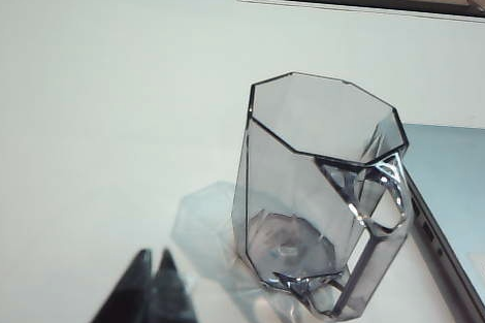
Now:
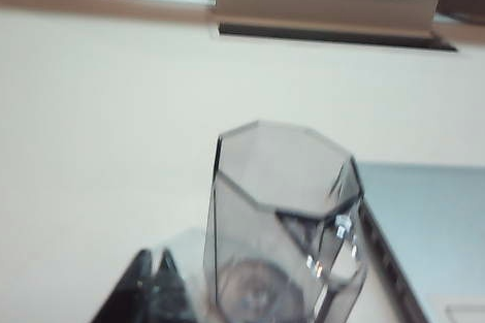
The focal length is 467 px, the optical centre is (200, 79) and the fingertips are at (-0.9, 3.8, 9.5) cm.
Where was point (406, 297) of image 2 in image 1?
[442, 256]
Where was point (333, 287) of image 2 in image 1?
[376, 234]
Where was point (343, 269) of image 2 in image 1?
[384, 219]
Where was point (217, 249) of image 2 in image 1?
[248, 199]
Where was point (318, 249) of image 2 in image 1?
[358, 197]
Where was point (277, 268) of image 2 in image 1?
[308, 222]
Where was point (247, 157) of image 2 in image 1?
[281, 106]
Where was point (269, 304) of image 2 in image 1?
[300, 256]
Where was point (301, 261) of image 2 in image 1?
[340, 209]
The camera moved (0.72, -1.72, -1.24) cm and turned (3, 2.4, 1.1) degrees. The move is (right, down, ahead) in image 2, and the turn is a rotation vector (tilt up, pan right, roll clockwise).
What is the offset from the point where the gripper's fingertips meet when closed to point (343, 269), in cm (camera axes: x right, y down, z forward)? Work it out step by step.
In image 1: (384, 219)
Lens distortion: small
With the camera's turn undone = (384, 219) rotated by (-3, -2.4, -1.1) degrees = (368, 240)
Shift in y = 240 - 269 = -29 px
Pixels from centre = 240 - 79 = 161 px
Depth = (focal length * move down - pixels from centre * move ahead) / shift = (467 * (-1.72) - 161 * (-1.24)) / (-29) = (-803.24 - (-199.64)) / (-29) = -603.6 / (-29) = 20.8 cm
Right of the camera = (x - centre x) * depth / focal length = (343 - 200) * 20.8 / 467 = 6.4 cm
Down from the camera = (y - centre y) * depth / focal length = (269 - 79) * 20.8 / 467 = 8.5 cm
Offset = (right, down, depth) - fingertips = (6.4, 8.5, 20.8) - (-0.9, 3.8, 9.5) = (7.3, 4.7, 11.3) cm
Is that point where the fingertips would close? no
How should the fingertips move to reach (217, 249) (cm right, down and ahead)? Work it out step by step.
In image 1: (248, 199)
Lens distortion: small
With the camera's turn undone = (248, 199) rotated by (-3, -2.4, -1.1) degrees = (231, 224)
Shift in y = 224 - 249 = -25 px
Pixels from centre = 224 - 79 = 145 px
Depth = (focal length * move down - pixels from centre * move ahead) / shift = (467 * (-1.72) - 145 * (-1.24)) / (-25) = (-803.24 - (-179.8)) / (-25) = -623.44 / (-25) = 24.9 cm
Right of the camera = (x - centre x) * depth / focal length = (217 - 200) * 24.9 / 467 = 0.9 cm
Down from the camera = (y - centre y) * depth / focal length = (249 - 79) * 24.9 / 467 = 9.1 cm
Offset = (right, down, depth) - fingertips = (0.9, 9.1, 24.9) - (-0.9, 3.8, 9.5) = (1.8, 5.3, 15.4) cm
Is that point where the fingertips would close? no
